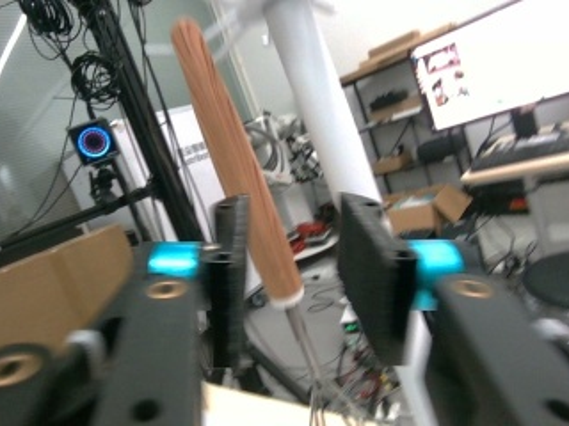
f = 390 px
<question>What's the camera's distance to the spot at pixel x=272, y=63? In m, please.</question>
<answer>3.38</answer>
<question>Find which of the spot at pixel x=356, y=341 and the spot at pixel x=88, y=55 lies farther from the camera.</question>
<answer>spot at pixel x=356, y=341</answer>
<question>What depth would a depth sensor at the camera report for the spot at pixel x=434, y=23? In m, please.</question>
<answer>2.70</answer>
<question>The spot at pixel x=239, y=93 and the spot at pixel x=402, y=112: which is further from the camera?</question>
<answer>spot at pixel x=239, y=93</answer>
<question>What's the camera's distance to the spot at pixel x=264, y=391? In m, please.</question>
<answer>1.57</answer>
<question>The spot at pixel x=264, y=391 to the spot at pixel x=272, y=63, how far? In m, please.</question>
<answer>2.73</answer>
